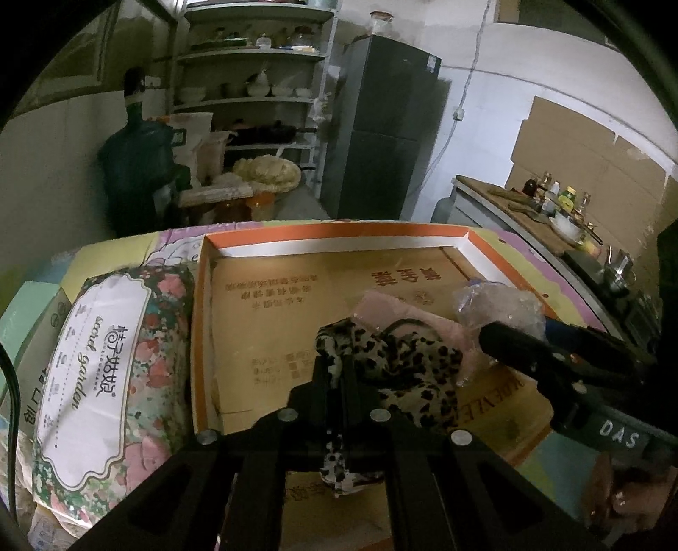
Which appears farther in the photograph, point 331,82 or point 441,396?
point 331,82

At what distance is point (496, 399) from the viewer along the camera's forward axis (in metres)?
0.154

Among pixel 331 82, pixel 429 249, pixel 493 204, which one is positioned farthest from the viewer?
pixel 331 82

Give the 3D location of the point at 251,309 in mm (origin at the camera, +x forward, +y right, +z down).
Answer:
(185, -63, 10)

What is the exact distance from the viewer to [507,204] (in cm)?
79.3

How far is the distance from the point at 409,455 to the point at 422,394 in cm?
6.2

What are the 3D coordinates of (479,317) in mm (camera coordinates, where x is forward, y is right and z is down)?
(134, 84, 13)

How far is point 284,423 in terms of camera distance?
0.235ft

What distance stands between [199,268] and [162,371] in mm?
94

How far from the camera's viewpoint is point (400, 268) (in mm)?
252

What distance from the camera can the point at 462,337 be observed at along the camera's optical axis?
0.154 m

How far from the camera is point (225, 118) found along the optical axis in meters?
1.434

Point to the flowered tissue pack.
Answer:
(110,373)

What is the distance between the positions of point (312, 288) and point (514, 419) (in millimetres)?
193

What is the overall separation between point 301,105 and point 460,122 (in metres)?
1.205

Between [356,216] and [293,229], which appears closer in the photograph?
[293,229]

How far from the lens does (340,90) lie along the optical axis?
1.520 metres

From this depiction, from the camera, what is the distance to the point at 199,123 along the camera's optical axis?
2.681 ft

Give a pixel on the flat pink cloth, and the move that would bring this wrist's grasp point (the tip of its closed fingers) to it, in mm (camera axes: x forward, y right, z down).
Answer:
[403,313], offset (43, 46, -22)
